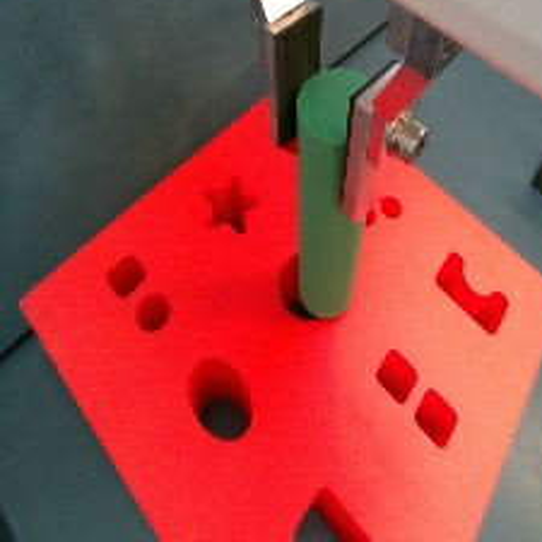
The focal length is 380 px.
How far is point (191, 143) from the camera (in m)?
0.307
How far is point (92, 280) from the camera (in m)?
0.213
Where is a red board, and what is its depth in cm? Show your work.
Pixel: (314, 444)
Opposite edges: (143, 509), (480, 225)
Size in pixels = sqrt((480 - 143)**2 + (509 - 225)**2) = 441 px
Actual size ~ 23.4 cm
Distance from the camera = focal length * actual size / size in pixels = 380 * 23.4 / 441 = 20.2 cm
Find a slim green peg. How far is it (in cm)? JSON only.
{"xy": [328, 191], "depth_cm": 14.7}
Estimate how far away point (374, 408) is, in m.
0.196
